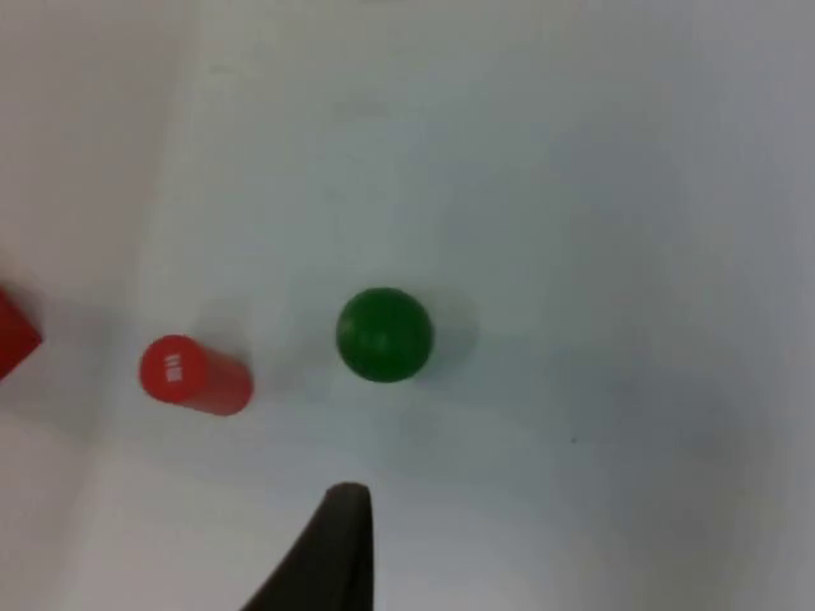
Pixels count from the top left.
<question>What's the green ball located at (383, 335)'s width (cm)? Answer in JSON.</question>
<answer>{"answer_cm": 4.4}</answer>
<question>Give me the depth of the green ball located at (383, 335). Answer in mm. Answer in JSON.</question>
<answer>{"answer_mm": 335}</answer>
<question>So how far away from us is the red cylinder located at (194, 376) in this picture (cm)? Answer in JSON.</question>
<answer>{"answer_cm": 32.0}</answer>
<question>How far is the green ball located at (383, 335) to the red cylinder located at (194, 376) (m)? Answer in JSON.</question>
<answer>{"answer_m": 0.081}</answer>
